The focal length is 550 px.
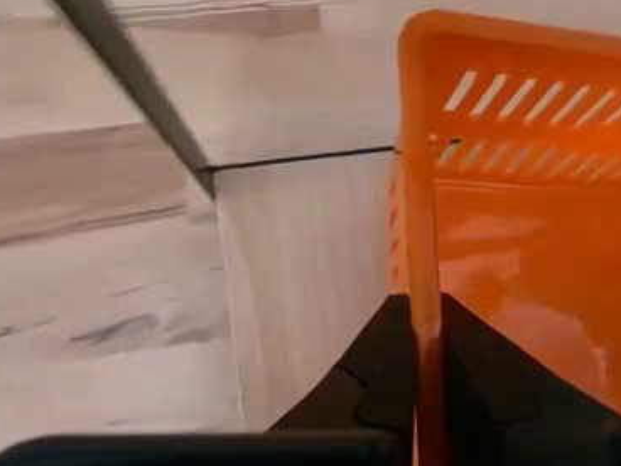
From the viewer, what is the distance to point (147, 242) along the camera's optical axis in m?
0.21

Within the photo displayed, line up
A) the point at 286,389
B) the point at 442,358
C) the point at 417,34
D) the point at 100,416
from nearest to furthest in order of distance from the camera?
the point at 442,358 < the point at 417,34 < the point at 286,389 < the point at 100,416

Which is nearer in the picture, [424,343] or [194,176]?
[424,343]

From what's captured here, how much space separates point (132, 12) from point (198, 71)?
0.04 m

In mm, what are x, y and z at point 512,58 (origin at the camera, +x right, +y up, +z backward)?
(47, 41, -123)

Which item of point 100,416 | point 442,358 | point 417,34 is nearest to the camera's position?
point 442,358

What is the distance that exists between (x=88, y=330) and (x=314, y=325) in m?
0.09

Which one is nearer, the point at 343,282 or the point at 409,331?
the point at 409,331

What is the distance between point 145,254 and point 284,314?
2.81 inches

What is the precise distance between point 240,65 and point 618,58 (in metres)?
0.15

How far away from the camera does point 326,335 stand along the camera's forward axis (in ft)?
0.55

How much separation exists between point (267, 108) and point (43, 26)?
9.3cm

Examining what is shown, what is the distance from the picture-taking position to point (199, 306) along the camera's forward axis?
209mm

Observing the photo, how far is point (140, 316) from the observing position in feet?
0.68

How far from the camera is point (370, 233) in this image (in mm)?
173

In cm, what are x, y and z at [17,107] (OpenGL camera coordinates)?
(-11.0, 4.8, -22.0)

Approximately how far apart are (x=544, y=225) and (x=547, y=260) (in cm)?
1.2

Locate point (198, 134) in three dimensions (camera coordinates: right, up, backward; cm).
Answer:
(-4.3, 3.8, -21.9)

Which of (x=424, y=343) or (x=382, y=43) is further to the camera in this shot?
(x=382, y=43)

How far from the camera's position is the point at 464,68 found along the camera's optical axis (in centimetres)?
12.6

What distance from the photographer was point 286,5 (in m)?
0.23

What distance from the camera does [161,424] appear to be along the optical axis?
20.2cm

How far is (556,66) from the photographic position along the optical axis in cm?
12.5
